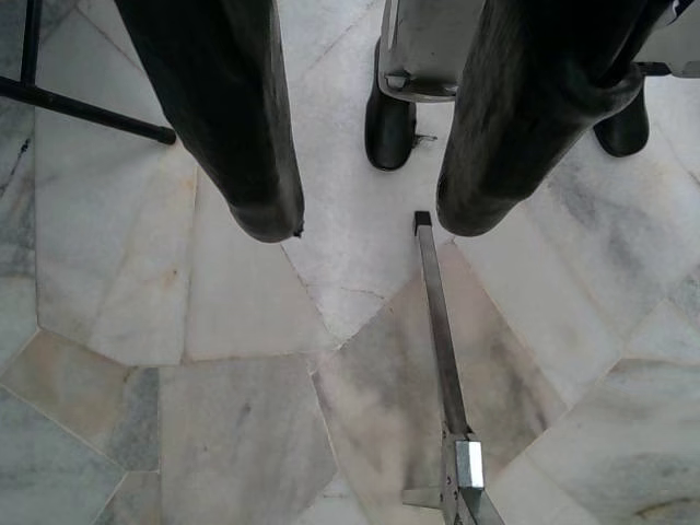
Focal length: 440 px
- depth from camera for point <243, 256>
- 63.0 cm
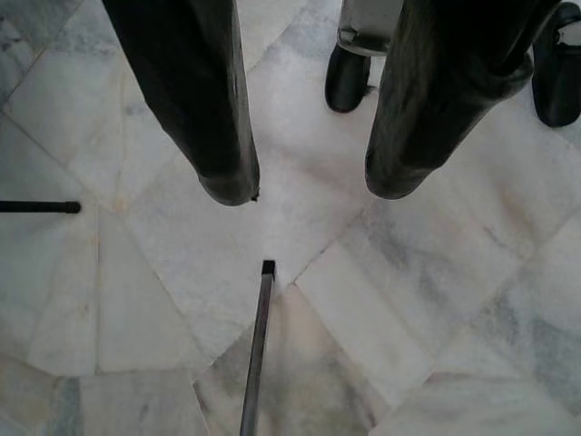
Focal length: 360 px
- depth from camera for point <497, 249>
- 61.8 cm
